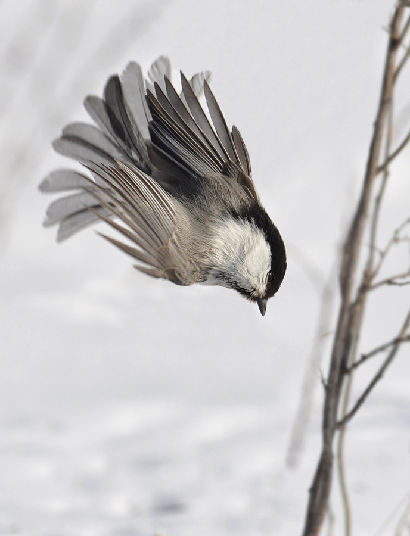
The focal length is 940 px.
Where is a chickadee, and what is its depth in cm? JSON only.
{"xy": [168, 184], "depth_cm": 37.1}
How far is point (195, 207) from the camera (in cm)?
36.8
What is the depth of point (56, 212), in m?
0.44
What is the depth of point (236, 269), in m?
0.36
